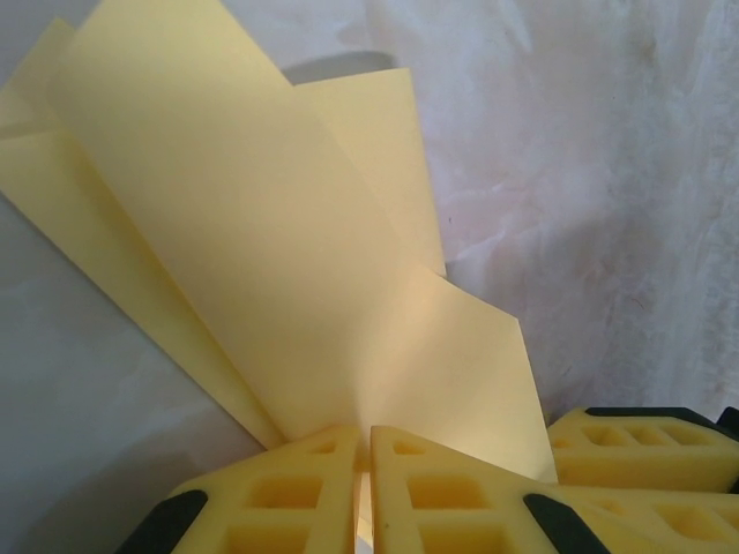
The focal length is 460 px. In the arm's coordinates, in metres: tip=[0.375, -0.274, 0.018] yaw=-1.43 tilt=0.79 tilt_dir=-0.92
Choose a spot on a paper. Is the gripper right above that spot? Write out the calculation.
Paper: pixel (278, 242)
Spot straight below the gripper: (353, 439)
Gap right in the image ≈ -0.020 m
Gap up in the image ≈ 0.042 m
Image right, in the arm's axes = (cos(yaw), sin(yaw)) = (cos(-1.43), sin(-1.43)) = (0.140, -0.990)
Image up, in the arm's axes = (-sin(yaw), cos(yaw)) = (0.990, 0.140)
Move = gap right · image right + gap up · image up = -0.020 · (0.140, -0.990) + 0.042 · (0.990, 0.140) = (0.039, 0.026) m
New position = tip + move = (0.375, -0.274) + (0.039, 0.026) = (0.414, -0.248) m
Length of the move = √(0.039² + 0.026²) = 0.047 m
Lined up (within 0.02 m)? 0.047 ≥ 0.02, so no
